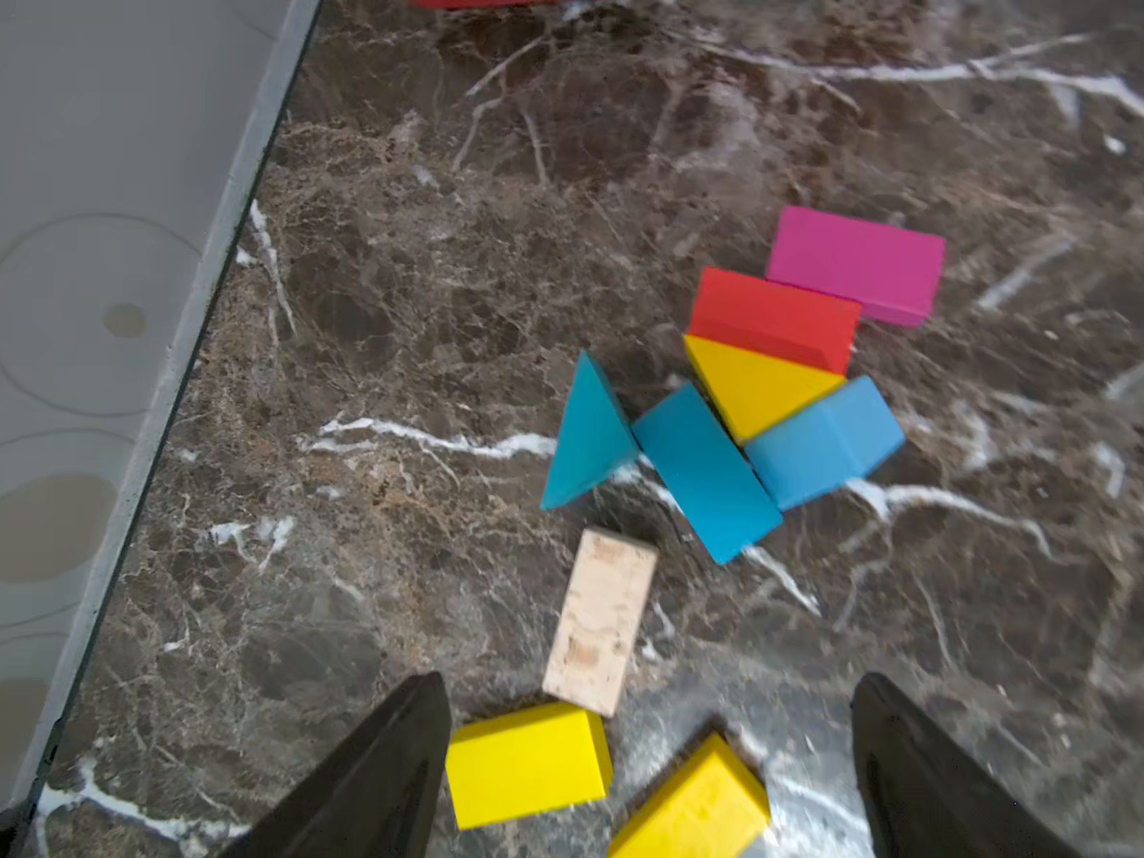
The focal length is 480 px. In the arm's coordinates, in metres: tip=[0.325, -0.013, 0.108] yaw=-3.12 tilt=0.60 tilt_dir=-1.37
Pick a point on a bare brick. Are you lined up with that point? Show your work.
Bare brick: pixel (601, 620)
Going straight down, the gripper lands at: (674, 594)
Offset right in the picture: about -0.027 m
Offset up in the picture: about -0.006 m
Picture right, in the arm's axes = (cos(yaw), sin(yaw)) = (cos(-3.12), sin(-3.12)) = (-1.000, -0.022)
Picture up, in the arm's axes = (-sin(yaw), cos(yaw)) = (0.022, -1.000)
Move = offset right * picture right + offset up * picture up = -0.027 * (-1.000, -0.022) + (-0.006) * (0.022, -1.000) = (0.027, 0.007) m
Target = tip + move = (0.325, -0.013) + (0.027, 0.007) = (0.352, -0.006) m
Length of the move = sqrt(0.027^2 + 0.007^2) = 0.028 m
Lined up (within 0.02 m)? 0.028 >= 0.02, so no
